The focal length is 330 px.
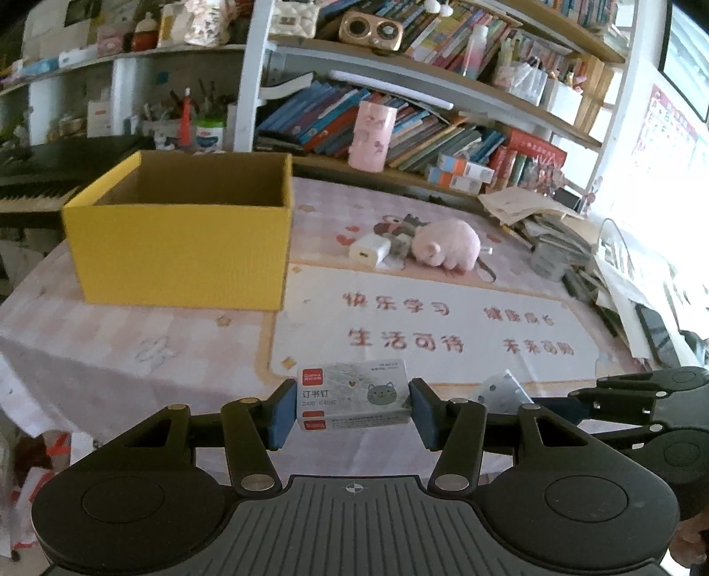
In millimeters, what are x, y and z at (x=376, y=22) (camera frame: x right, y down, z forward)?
(44, -613, 523)

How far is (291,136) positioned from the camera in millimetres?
734

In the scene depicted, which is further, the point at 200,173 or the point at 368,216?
the point at 368,216

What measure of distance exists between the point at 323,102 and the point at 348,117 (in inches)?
2.83

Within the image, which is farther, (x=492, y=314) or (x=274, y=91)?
(x=274, y=91)

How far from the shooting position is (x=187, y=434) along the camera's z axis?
0.247 ft

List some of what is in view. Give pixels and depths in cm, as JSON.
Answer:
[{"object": "pink plush", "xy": [448, 243], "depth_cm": 46.3}, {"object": "white charger", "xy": [370, 252], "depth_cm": 45.0}, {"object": "table", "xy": [134, 336], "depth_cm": 27.1}]

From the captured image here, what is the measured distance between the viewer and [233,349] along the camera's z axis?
0.293 meters

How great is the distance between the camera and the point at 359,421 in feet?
0.415

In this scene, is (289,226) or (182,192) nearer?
(289,226)

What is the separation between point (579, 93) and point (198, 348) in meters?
0.991

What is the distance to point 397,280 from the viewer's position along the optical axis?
0.448m

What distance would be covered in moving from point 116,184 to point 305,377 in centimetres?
38.5

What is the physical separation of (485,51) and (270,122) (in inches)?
22.81

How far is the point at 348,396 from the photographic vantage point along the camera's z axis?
13.1 cm

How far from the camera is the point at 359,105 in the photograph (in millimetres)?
649

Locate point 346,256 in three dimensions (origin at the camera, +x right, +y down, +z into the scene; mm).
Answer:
(-14, -69, 469)

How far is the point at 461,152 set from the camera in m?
0.779
